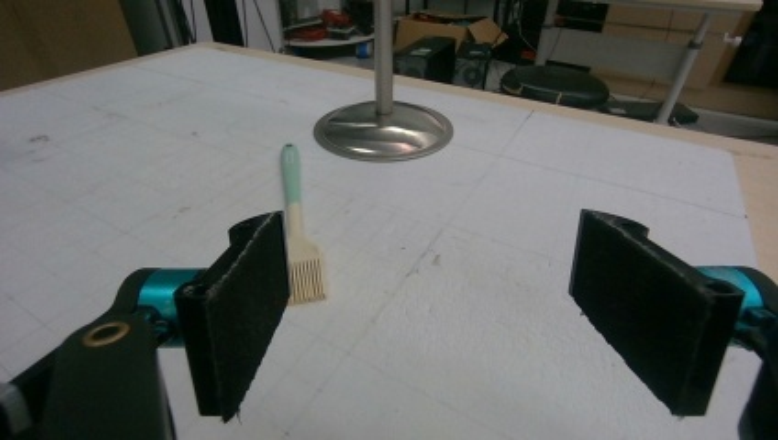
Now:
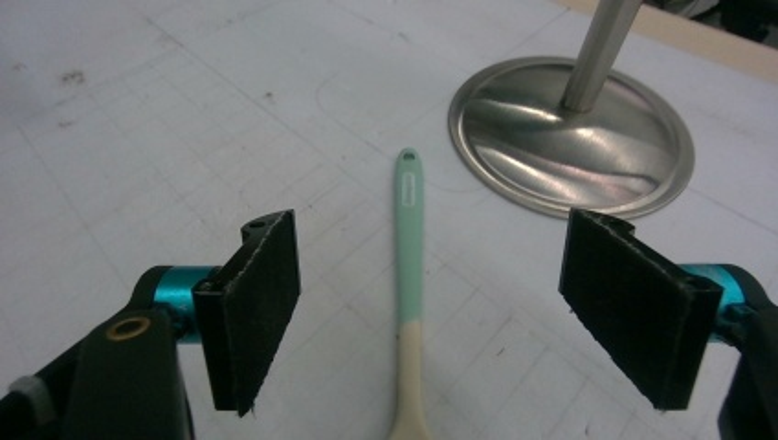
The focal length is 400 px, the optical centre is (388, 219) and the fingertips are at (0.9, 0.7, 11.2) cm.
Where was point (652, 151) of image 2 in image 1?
[429, 131]
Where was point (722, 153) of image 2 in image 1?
[468, 129]
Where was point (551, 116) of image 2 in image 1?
[372, 124]
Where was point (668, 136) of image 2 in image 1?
[437, 124]
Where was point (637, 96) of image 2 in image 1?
[418, 109]
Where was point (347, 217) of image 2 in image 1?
[253, 176]
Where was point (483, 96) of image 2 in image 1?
[334, 120]
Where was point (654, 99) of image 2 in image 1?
[429, 110]
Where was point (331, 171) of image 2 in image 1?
[240, 160]
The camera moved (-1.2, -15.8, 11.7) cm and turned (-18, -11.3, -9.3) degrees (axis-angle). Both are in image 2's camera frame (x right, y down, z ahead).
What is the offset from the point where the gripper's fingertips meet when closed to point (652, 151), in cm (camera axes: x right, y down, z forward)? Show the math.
In image 1: (429, 131)
Lens distortion: small
With the camera's turn undone = (429, 131) rotated by (18, 11.3, 9.3) degrees = (551, -7)
Shift in y = -7 - 151 = -158 px
Pixels from centre = -7 - 219 = -226 px
Depth = (focal length · move down - pixels from centre · move ahead) / shift = (400 · (-15.8) - (-226) · 11.7) / (-158) = (-6320 - (-2644.2)) / (-158) = -3675.8 / (-158) = 23.3 cm
Right of the camera = (x - centre x) · depth / focal length = (652 - 388) · 23.3 / 400 = 15.4 cm
Down from the camera = (y - centre y) · depth / focal length = (151 - 219) · 23.3 / 400 = -4.0 cm
Offset = (right, down, depth) - fingertips = (15.4, -4.0, 23.3) - (0.9, 0.7, 11.2) = (14.5, -4.7, 12.1) cm
Is that point where the fingertips would close? no
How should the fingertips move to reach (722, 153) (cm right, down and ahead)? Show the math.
In image 1: (468, 129)
Lens distortion: small
With the camera's turn undone = (468, 129) rotated by (18, 11.3, 9.3) degrees = (601, -5)
Shift in y = -5 - 153 = -158 px
Pixels from centre = -5 - 219 = -224 px
Depth = (focal length · move down - pixels from centre · move ahead) / shift = (400 · (-15.8) - (-224) · 11.7) / (-158) = (-6320 - (-2620.8)) / (-158) = -3699.2 / (-158) = 23.4 cm
Right of the camera ≈ 19.7 cm
Down from the camera ≈ -3.9 cm
Offset = (right, down, depth) - fingertips = (19.7, -3.9, 23.4) - (0.9, 0.7, 11.2) = (18.8, -4.6, 12.2) cm
Is that point where the fingertips would close? no
